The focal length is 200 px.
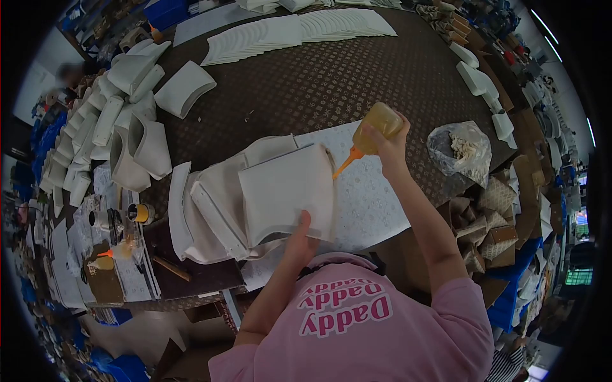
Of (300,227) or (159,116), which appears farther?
(159,116)

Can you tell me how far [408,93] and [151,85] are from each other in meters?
1.28

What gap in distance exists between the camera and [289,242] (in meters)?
0.38

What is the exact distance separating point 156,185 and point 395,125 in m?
0.85

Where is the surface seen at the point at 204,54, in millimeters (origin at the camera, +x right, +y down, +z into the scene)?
(-521, -765, 748)

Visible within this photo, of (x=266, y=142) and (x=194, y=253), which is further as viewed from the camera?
(x=266, y=142)

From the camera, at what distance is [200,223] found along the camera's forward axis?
0.55m

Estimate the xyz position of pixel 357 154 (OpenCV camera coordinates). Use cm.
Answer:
(11.2, -8.7, 37.8)

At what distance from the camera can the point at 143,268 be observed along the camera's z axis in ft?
1.95

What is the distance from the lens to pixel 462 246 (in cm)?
85.9

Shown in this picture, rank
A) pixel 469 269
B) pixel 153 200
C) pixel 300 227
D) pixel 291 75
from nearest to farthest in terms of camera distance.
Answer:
1. pixel 300 227
2. pixel 153 200
3. pixel 291 75
4. pixel 469 269

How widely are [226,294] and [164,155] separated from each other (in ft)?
1.89

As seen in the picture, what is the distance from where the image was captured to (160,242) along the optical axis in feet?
1.94

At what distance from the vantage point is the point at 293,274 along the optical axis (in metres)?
0.38

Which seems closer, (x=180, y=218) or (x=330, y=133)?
(x=180, y=218)

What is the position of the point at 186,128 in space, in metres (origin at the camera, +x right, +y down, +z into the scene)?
(-0.480, -0.290, 0.684)

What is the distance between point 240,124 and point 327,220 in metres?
0.53

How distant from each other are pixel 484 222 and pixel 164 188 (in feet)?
5.05

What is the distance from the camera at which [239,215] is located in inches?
21.85

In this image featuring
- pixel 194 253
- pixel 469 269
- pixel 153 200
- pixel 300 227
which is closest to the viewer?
pixel 300 227

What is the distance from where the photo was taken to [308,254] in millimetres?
394

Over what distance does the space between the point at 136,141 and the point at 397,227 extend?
3.500 ft

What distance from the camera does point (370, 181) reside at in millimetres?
676
